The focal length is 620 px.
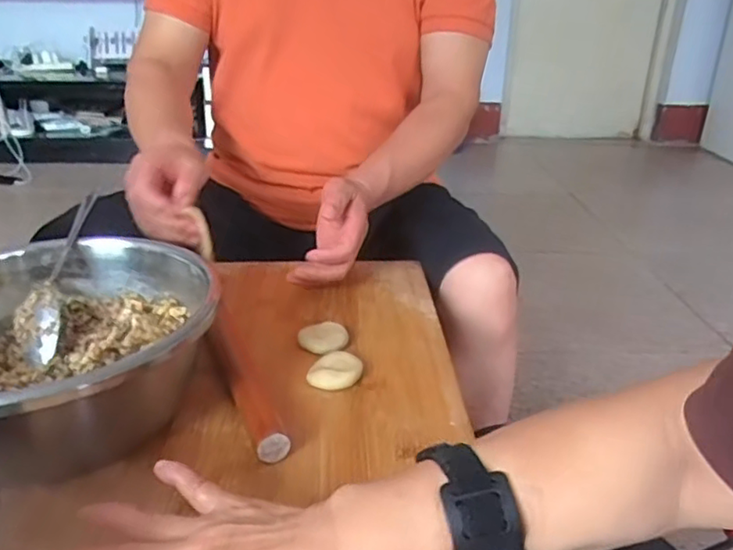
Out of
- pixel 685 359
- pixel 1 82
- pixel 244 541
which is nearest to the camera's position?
pixel 244 541

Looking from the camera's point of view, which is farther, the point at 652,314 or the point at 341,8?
the point at 652,314

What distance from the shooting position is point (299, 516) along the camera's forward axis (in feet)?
1.10

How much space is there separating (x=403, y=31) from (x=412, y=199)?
22.5 cm

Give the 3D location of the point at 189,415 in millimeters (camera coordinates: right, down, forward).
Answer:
(-145, 115, 509)

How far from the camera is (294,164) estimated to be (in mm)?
882

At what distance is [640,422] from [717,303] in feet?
4.89

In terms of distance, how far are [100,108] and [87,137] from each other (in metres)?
0.13

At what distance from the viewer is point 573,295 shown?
5.206ft

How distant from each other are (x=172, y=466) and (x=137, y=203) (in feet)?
1.12

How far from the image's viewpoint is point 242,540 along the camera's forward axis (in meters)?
0.33

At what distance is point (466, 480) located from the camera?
0.32 m

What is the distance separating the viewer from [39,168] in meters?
2.44

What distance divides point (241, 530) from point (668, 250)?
1862 mm

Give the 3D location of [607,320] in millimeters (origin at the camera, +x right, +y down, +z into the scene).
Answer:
(585, 111, 1508)

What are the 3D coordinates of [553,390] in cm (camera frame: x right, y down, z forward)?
(39.1, 24.1, 130.0)

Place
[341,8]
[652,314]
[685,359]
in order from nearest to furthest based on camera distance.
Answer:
[341,8] → [685,359] → [652,314]

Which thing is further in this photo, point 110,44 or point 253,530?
point 110,44

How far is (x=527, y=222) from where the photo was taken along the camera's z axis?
6.672 ft

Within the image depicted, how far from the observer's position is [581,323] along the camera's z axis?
149.8 centimetres

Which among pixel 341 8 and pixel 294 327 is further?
pixel 341 8

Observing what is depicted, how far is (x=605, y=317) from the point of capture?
1.51 metres

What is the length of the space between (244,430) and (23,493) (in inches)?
5.95
